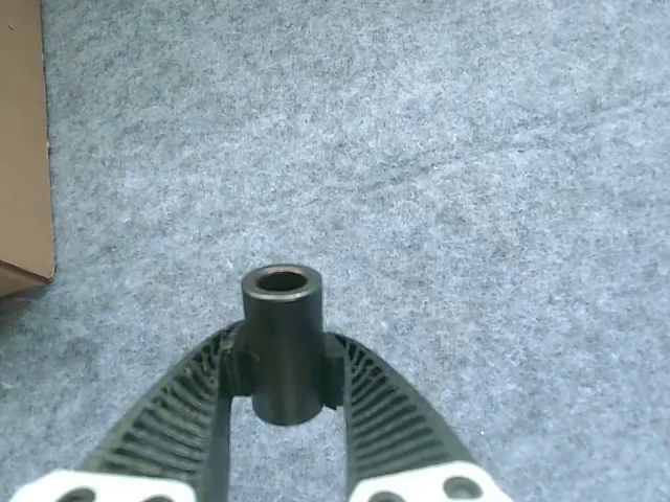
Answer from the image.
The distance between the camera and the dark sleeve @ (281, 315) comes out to 10.2 centimetres.
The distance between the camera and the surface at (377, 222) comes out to 18.2 centimetres.
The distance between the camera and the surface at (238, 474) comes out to 16.0 centimetres.
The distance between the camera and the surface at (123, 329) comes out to 18.1 centimetres.
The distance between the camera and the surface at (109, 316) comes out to 18.4 centimetres.
